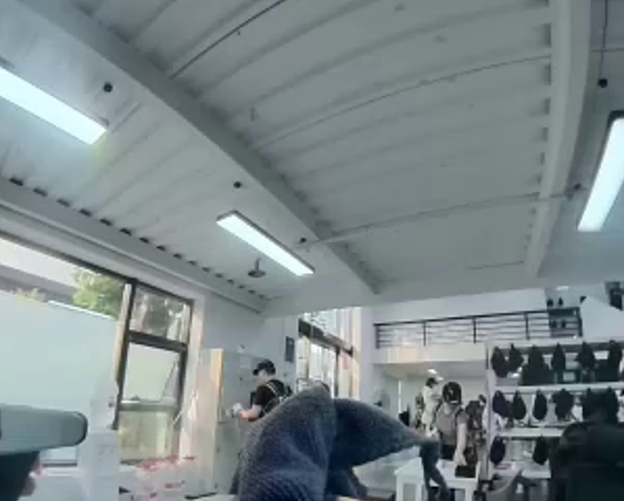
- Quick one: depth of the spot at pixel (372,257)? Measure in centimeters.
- around 372.5 cm
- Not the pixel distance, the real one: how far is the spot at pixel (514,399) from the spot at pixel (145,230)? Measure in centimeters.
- around 411.6 cm
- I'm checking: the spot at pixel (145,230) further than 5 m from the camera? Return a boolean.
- false
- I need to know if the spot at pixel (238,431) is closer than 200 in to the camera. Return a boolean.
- true
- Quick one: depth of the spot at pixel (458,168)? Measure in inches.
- around 91.4 in
